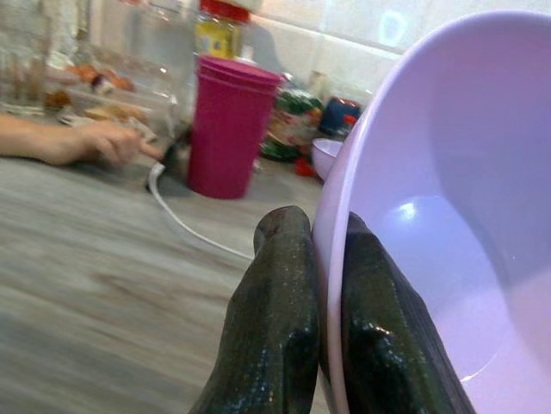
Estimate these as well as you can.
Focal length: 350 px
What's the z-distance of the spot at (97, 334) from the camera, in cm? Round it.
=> 22
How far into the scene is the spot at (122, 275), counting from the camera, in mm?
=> 272
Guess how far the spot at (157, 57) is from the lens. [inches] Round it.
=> 31
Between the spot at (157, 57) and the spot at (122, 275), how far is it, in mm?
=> 643
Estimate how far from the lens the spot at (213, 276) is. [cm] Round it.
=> 30
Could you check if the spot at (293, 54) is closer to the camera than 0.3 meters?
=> no
